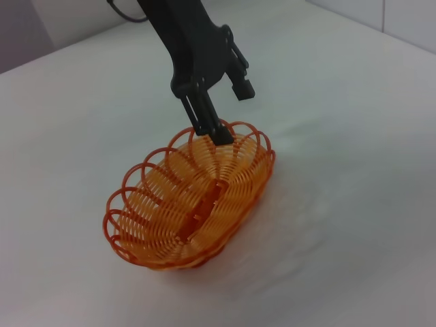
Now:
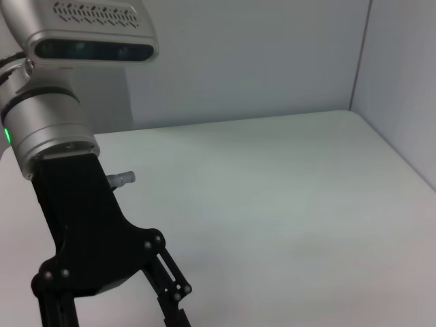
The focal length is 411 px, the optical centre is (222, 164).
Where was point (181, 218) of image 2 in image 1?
[118, 92]
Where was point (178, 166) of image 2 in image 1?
[104, 63]
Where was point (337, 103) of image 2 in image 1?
out of view
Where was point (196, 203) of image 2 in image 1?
[127, 80]
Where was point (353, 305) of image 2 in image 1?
[262, 94]
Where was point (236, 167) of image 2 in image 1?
[154, 48]
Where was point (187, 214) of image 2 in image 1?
[122, 89]
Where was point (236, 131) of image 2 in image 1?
[147, 25]
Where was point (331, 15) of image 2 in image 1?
out of view
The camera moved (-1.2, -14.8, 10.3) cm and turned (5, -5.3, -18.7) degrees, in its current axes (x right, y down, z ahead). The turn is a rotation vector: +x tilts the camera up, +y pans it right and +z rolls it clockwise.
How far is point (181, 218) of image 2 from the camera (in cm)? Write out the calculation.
Match in image 1: (118, 92)
Lens distortion: small
Corrected for the turn = (118, 92) rotated by (-5, 5.3, 18.7) degrees = (180, 106)
Shift in y = 106 − 218 = -112 px
Pixels from centre = 106 − 164 = -58 px
Depth = (focal length × move down − pixels from centre × move ahead) ÷ shift = (411 × (-14.8) − (-58) × 10.3) ÷ (-112) = (-6082.8 − (-597.4)) ÷ (-112) = -5485.4 ÷ (-112) = 49.0 cm
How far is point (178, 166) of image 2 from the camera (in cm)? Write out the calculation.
Match in image 1: (104, 63)
Lens distortion: small
Corrected for the turn = (104, 63) rotated by (-5, 5.3, 18.7) degrees = (177, 76)
Shift in y = 76 − 166 = -90 px
Pixels from centre = 76 − 164 = -88 px
Depth = (focal length × move down − pixels from centre × move ahead) ÷ shift = (411 × (-14.8) − (-88) × 10.3) ÷ (-90) = (-6082.8 − (-906.4)) ÷ (-90) = -5176.4 ÷ (-90) = 57.5 cm
